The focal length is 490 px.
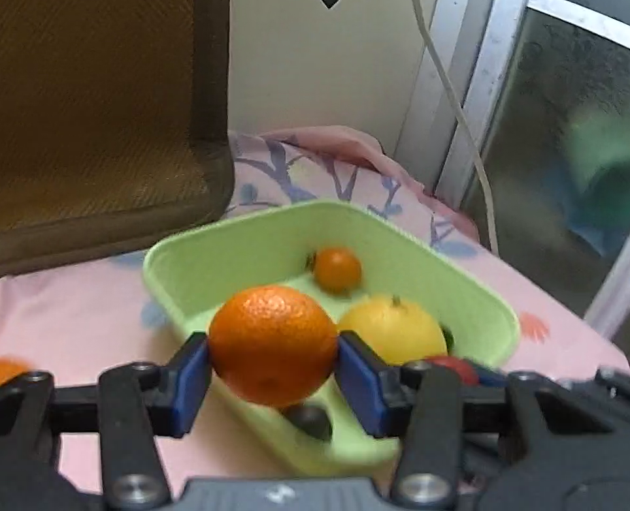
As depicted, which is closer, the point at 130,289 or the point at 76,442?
the point at 76,442

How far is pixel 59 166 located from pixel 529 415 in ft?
1.187

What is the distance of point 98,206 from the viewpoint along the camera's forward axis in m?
0.347

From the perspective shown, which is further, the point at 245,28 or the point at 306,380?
the point at 245,28

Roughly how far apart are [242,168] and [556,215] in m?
0.354

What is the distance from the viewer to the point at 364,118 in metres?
0.538

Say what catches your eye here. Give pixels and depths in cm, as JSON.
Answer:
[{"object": "pink sheet", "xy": [20, 324], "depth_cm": 24.9}, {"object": "orange", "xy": [273, 344], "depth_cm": 12.4}, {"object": "green tray", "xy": [497, 304], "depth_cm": 27.7}]

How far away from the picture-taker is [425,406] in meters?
0.085

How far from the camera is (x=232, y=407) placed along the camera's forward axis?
235 millimetres

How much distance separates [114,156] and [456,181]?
40.8cm

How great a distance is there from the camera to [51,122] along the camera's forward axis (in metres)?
0.314

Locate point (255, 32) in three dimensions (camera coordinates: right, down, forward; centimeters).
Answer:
(-5.1, -19.7, 39.6)

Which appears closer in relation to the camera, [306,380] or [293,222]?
[306,380]

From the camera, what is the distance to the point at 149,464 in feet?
0.213

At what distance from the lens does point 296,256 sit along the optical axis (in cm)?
33.5

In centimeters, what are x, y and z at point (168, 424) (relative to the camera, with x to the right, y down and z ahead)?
(-3.0, 3.6, 9.5)

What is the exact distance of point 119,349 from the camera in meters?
0.257

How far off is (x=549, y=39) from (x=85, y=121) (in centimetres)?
46.9
